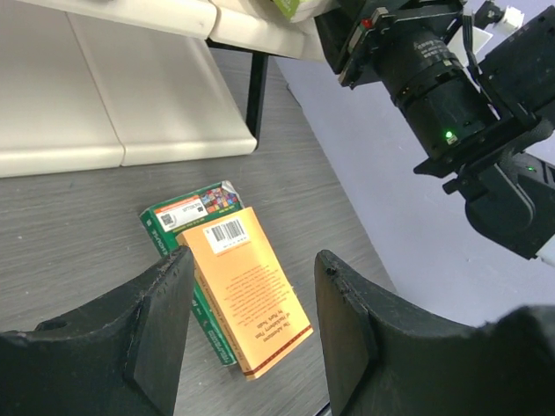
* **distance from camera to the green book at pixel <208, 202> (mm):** 480
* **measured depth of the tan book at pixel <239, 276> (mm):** 433
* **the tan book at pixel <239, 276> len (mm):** 172
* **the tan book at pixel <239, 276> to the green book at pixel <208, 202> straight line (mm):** 106
